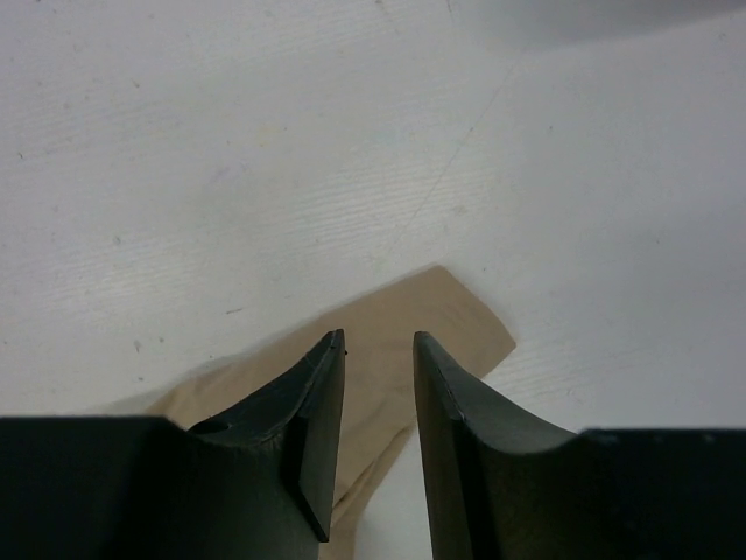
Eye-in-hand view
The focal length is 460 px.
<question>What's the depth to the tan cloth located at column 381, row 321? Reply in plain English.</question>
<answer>The distance between the lens and the tan cloth is 28.2 cm.</answer>
